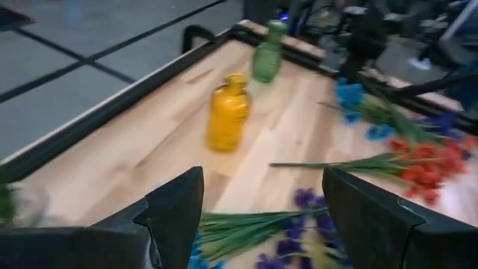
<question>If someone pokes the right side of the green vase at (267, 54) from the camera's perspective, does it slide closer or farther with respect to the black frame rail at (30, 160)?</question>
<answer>closer</answer>
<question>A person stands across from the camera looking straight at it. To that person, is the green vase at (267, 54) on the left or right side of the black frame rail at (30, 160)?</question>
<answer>left</answer>
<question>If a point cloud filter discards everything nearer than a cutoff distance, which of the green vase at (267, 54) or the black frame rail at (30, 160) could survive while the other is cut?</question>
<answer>the green vase</answer>
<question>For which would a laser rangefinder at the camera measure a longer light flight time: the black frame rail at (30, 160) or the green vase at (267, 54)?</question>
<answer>the green vase</answer>
